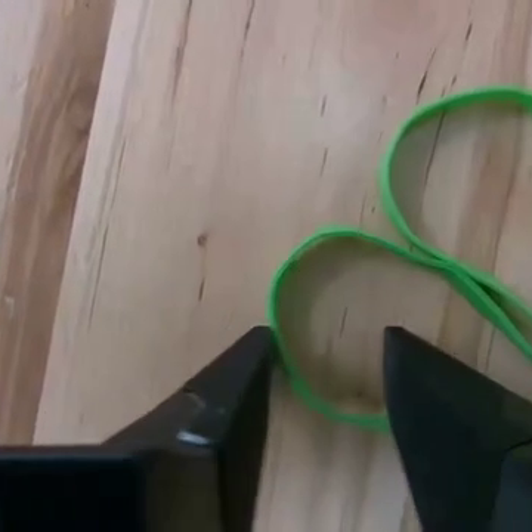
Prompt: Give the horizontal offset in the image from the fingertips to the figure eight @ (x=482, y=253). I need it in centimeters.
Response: right 3.1cm

